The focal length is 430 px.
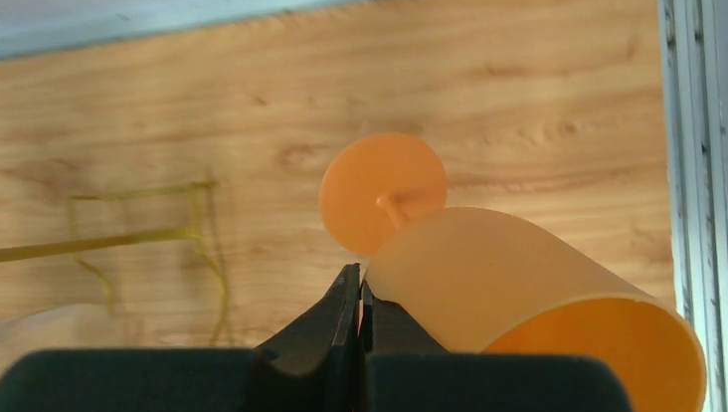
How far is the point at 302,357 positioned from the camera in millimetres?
71

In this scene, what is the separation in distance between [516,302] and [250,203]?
16.16 inches

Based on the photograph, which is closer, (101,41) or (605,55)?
(605,55)

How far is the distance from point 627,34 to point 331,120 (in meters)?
0.295

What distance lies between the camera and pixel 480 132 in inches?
16.51

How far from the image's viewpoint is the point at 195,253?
0.488 m

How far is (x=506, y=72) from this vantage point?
41.3 cm

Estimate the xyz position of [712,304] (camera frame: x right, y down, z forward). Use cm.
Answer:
(35.5, 10.0, 41.4)

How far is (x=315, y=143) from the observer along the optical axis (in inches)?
17.95

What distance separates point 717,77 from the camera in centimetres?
40.3

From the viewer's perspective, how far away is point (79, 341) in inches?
11.22

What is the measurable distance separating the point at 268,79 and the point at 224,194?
0.134 meters

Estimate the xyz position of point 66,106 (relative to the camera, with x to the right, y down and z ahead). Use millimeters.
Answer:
(-352, -117, 520)

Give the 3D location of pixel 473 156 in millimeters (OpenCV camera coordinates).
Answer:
(109, -49, 421)

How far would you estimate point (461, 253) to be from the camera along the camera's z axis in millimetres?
118

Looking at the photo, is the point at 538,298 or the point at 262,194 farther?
the point at 262,194

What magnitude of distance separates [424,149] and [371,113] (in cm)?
21.5

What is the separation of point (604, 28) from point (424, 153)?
0.927 ft

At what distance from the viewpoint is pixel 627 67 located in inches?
15.35

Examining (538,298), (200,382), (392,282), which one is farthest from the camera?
(392,282)

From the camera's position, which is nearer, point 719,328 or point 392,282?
point 392,282

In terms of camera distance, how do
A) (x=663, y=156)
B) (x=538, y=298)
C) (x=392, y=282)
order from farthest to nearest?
(x=663, y=156), (x=392, y=282), (x=538, y=298)

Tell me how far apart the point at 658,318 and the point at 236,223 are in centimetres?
42.6
